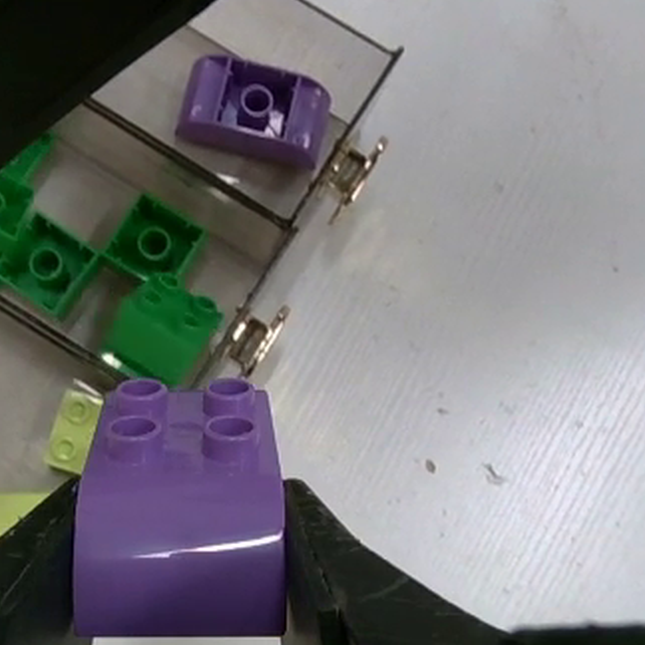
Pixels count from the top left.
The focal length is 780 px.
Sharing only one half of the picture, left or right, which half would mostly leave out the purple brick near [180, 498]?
right
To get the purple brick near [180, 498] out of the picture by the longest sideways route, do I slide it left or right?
right
